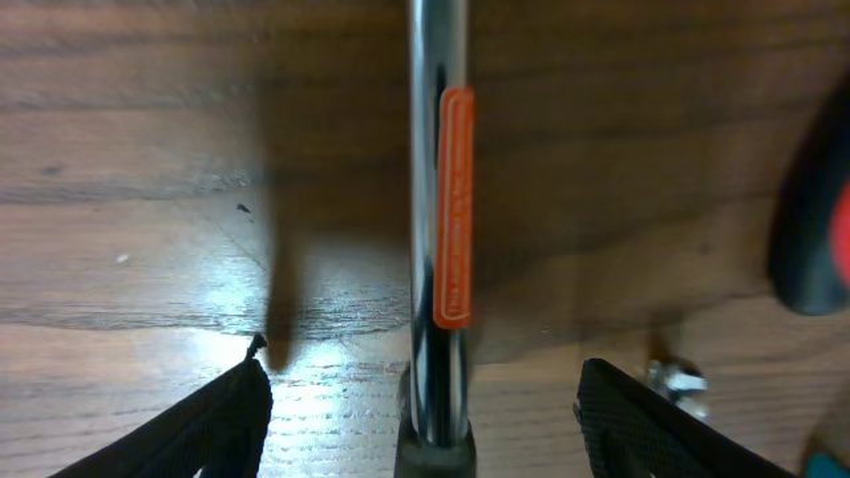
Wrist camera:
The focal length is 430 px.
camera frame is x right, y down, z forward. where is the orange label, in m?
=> 0.005, 0.004, 0.063
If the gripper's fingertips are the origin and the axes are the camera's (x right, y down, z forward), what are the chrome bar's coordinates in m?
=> 0.002, -0.010, -0.027
